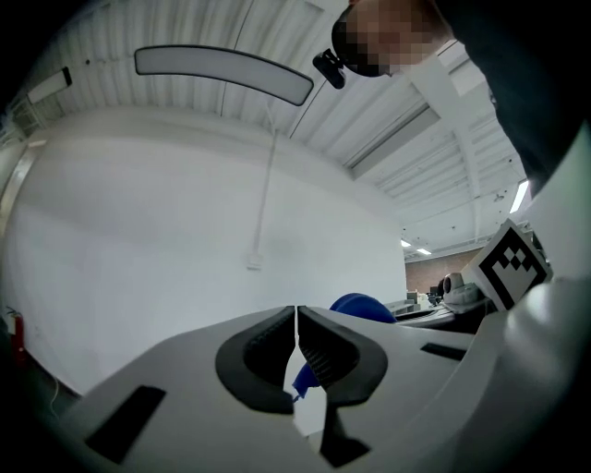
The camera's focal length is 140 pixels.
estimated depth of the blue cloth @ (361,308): 0.14 metres.
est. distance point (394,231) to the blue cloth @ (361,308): 2.04 metres.
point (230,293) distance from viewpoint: 0.69 metres.
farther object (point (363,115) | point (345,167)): Point (345,167).
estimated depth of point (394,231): 1.70 metres.
